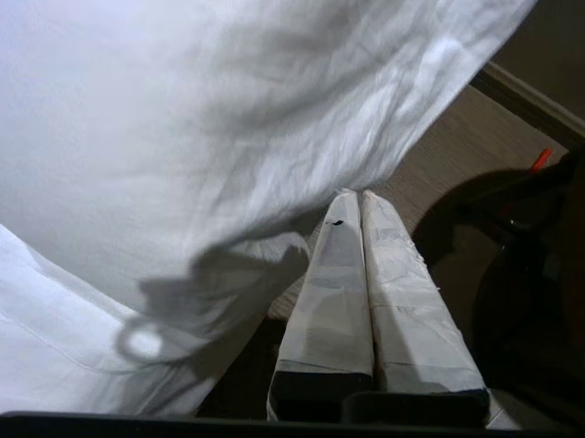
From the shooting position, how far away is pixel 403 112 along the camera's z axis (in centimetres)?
21.3

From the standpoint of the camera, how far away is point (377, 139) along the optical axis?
0.200 metres

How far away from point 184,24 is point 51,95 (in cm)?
4.8

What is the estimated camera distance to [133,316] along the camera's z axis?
18.8 cm

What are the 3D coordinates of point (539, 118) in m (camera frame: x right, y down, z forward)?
(0.483, -0.198, 0.738)

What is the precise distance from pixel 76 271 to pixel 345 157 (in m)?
0.124

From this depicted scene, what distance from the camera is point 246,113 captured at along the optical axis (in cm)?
14.0

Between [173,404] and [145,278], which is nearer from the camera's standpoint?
[145,278]

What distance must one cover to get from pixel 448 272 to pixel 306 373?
75.8 cm

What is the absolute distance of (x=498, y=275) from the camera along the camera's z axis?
74.9 centimetres

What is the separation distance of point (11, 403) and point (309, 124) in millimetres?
181

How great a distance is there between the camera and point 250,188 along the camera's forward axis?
15.6cm

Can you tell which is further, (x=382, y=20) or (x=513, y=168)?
(x=513, y=168)

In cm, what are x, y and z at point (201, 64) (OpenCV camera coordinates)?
(-2.8, -4.8, 12.6)

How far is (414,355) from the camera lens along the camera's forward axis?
73 mm

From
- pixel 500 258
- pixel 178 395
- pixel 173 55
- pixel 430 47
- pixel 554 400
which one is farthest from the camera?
pixel 500 258

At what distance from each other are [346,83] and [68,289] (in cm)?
15.7

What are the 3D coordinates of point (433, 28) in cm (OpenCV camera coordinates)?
(7.2, -9.8, 19.8)

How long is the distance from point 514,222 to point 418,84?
2.083 ft

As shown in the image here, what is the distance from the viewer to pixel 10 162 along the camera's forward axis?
0.466 ft

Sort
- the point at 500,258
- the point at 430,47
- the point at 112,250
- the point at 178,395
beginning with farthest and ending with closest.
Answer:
1. the point at 500,258
2. the point at 178,395
3. the point at 430,47
4. the point at 112,250

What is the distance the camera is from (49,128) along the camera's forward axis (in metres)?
0.133
